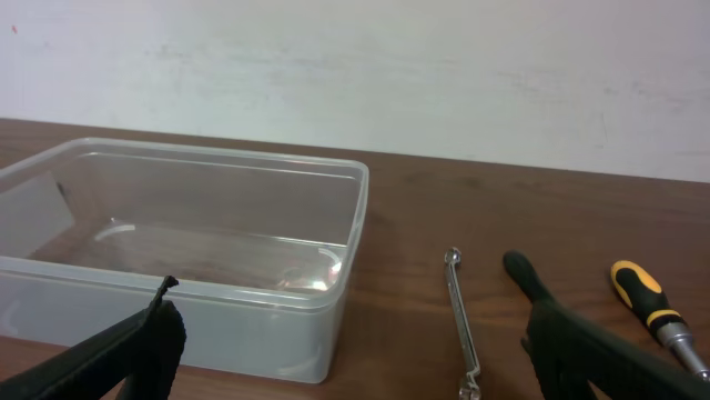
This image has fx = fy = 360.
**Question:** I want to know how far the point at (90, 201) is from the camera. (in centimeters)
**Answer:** 37.7

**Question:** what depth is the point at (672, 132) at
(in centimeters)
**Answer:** 52.6

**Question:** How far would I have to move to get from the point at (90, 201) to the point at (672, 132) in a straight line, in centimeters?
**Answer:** 77.1

